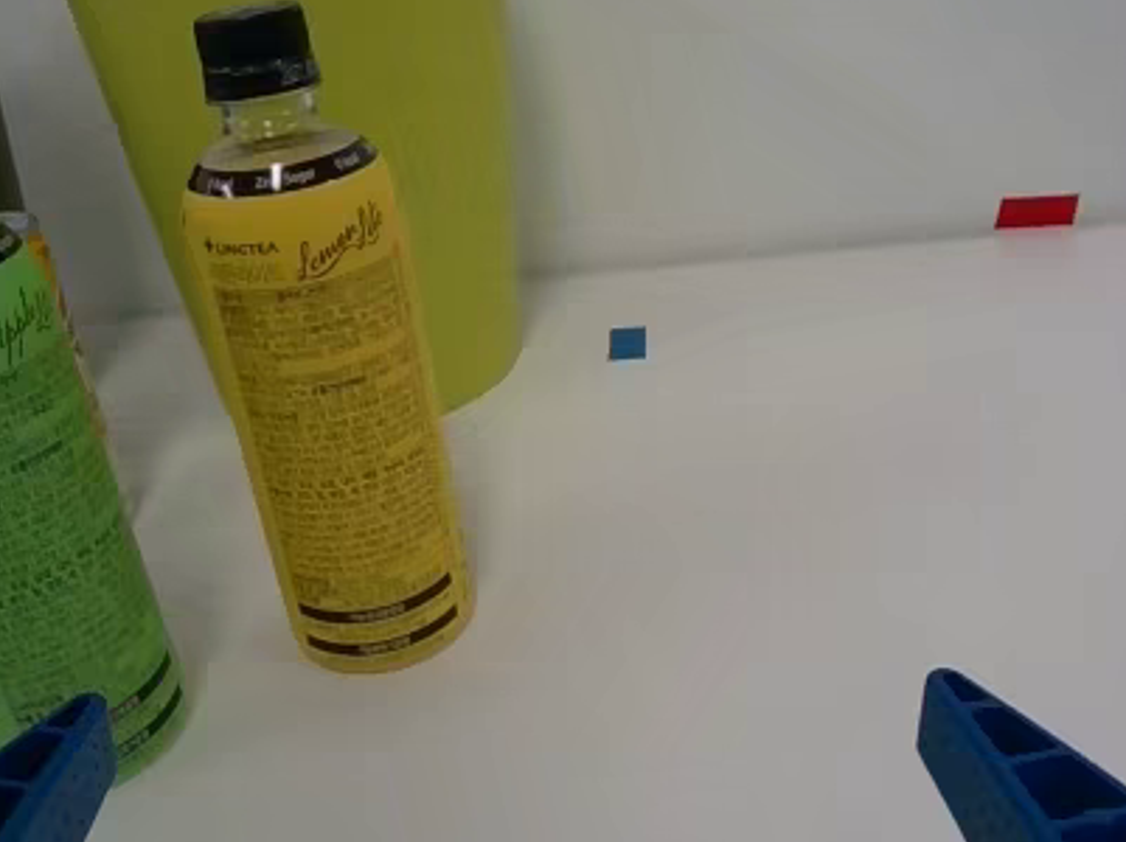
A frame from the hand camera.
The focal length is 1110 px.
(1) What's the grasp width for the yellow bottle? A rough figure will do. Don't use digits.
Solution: sixty millimetres
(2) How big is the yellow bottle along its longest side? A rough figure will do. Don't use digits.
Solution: two hundred six millimetres
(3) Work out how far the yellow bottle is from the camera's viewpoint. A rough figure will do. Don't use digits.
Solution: two hundred ninety-five millimetres
